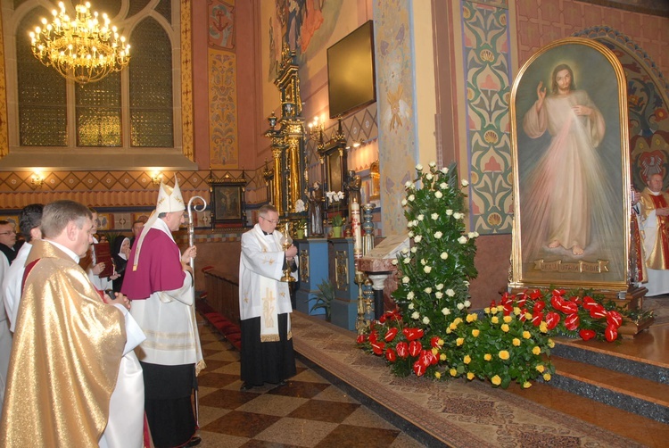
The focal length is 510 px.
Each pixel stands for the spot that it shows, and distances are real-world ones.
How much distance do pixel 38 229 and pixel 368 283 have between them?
331 centimetres

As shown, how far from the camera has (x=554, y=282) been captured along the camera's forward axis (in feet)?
16.1

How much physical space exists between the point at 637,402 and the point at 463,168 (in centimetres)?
300

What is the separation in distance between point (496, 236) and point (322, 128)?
4.57 m

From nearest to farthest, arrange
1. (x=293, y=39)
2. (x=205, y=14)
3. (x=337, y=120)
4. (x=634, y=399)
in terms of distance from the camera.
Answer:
(x=634, y=399)
(x=337, y=120)
(x=293, y=39)
(x=205, y=14)

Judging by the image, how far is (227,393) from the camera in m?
4.73

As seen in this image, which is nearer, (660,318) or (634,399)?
(634,399)

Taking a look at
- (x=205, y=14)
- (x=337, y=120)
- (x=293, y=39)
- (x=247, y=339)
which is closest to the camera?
(x=247, y=339)

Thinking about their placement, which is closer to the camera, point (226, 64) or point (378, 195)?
point (378, 195)

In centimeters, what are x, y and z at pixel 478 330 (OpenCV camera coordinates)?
(110, 81, 388)

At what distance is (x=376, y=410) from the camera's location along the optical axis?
12.9 feet

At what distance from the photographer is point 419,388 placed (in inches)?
157

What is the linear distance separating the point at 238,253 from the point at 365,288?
8711mm

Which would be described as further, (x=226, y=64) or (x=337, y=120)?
(x=226, y=64)

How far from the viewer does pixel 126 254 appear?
6.87 m

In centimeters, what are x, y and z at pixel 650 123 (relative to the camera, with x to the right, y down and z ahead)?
(438, -139, 706)

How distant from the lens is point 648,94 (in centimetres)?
698

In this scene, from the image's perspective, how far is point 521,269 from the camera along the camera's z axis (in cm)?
519

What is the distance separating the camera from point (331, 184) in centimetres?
870

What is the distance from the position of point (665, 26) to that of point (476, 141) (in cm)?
369

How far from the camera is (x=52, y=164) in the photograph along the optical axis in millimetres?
13273

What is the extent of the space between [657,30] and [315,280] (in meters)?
6.03

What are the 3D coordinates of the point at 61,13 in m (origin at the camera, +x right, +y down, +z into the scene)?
(-5.48, -4.23, 10.26)
